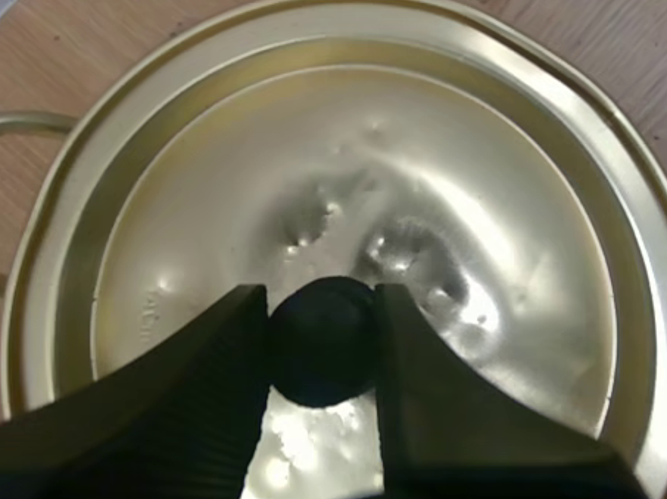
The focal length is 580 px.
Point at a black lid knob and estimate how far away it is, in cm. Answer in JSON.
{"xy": [323, 342], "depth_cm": 12.0}
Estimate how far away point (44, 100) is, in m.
0.241
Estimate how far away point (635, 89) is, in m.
0.211
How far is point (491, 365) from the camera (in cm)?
13.6
